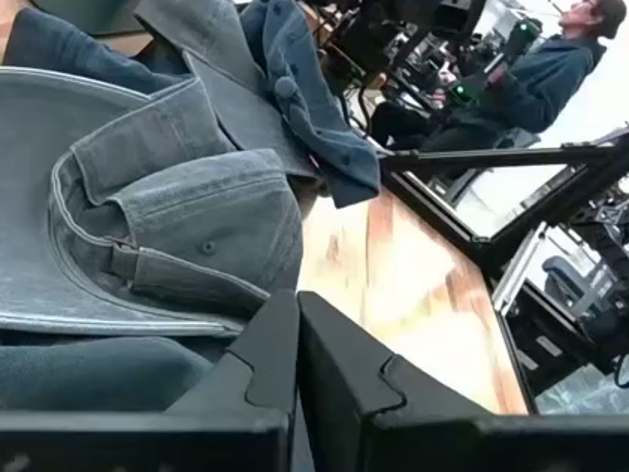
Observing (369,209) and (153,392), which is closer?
(153,392)

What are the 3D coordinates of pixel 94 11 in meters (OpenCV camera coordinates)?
(-0.194, -0.199, 0.405)

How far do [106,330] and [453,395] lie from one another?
0.15 m

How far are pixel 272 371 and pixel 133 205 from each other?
0.635 feet

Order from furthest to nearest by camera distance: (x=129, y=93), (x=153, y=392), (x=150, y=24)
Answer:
(x=150, y=24) > (x=129, y=93) > (x=153, y=392)

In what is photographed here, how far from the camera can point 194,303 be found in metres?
0.25

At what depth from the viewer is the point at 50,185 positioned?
240mm

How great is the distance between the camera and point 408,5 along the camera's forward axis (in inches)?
19.62

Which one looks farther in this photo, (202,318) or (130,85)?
(130,85)

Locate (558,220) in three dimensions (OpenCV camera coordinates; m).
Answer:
(0.346, -0.023, 0.737)

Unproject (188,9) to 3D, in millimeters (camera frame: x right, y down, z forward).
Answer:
(-101, -181, 375)

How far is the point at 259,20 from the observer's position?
1.332 feet

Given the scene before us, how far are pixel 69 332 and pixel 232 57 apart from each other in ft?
0.94

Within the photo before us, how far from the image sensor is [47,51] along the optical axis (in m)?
0.30

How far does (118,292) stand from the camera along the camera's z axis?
0.24 m

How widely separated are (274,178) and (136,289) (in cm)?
9.1

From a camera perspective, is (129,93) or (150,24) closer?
(129,93)

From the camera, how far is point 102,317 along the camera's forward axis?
197 mm

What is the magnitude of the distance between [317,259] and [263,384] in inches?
14.73

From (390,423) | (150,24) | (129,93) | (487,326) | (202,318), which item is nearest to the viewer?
(390,423)

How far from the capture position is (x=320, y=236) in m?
0.47

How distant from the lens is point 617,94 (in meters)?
3.98

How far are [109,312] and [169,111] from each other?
137 millimetres
